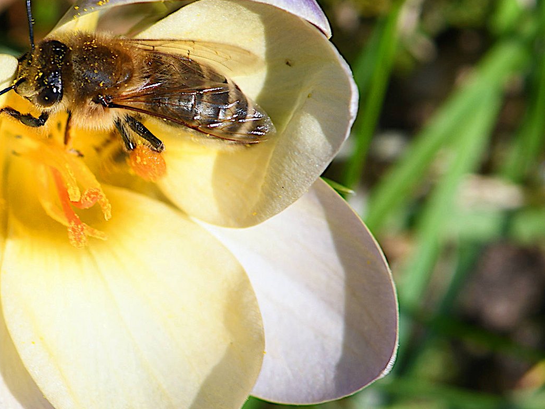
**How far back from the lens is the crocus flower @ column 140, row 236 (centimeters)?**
6.1cm.

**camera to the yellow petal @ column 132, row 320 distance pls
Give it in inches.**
2.3in.

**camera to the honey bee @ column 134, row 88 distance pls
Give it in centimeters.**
5.6cm.

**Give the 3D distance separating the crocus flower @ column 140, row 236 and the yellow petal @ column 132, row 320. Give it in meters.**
0.005m.

